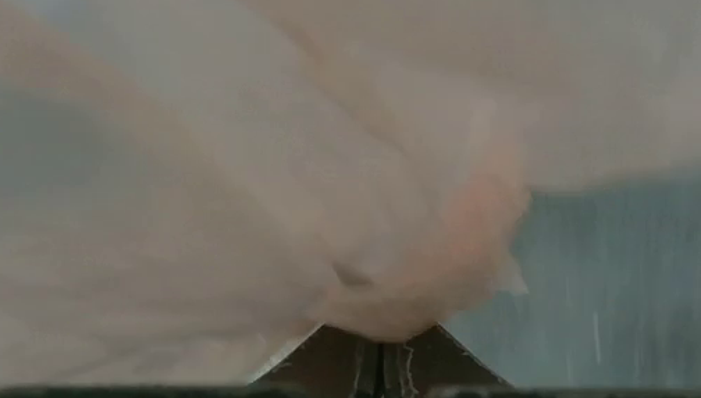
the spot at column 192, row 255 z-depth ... 0.293 meters.
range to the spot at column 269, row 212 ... 0.287 meters.
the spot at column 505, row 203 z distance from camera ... 0.287 meters.
